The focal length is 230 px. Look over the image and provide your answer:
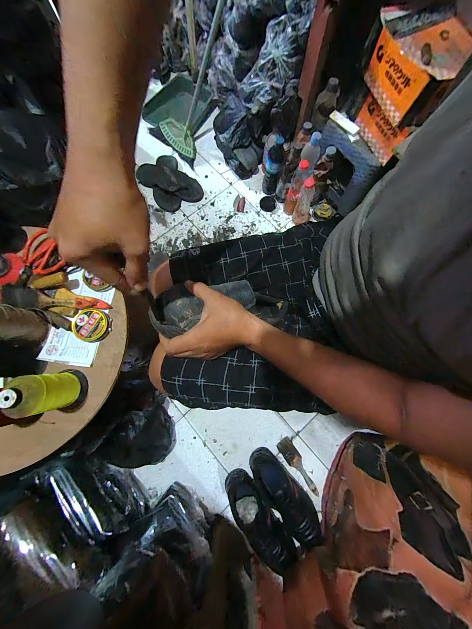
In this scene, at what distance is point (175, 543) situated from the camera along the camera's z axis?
53.0 centimetres

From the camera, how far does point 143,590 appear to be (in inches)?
16.80

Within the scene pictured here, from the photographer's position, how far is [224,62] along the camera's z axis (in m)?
0.93

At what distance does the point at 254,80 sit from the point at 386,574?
4.752ft

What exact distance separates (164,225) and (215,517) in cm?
106.2

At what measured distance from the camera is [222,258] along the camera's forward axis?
0.41 m

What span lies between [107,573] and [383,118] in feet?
4.42

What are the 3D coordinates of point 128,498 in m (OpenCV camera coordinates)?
(-0.309, 0.528, 0.653)

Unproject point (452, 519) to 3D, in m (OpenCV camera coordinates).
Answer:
(0.377, 0.358, 0.397)

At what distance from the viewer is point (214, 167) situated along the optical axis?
3.386 feet

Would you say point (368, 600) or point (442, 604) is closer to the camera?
point (442, 604)

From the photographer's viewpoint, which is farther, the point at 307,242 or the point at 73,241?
the point at 307,242

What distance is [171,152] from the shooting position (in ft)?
3.44

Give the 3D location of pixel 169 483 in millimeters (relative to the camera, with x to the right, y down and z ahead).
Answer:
(-216, 548, 738)

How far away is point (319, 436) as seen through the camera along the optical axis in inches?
30.62

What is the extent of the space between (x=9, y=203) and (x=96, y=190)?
0.62 meters

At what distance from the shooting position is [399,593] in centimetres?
41.2

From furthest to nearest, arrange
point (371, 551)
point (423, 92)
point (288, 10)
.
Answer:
point (288, 10)
point (423, 92)
point (371, 551)

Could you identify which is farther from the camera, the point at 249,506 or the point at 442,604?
the point at 249,506

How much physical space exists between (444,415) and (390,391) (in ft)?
0.19

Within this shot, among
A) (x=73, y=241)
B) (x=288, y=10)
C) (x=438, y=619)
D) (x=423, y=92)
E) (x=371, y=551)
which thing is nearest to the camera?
(x=73, y=241)

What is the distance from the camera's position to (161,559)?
480mm

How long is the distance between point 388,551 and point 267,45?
1.42m
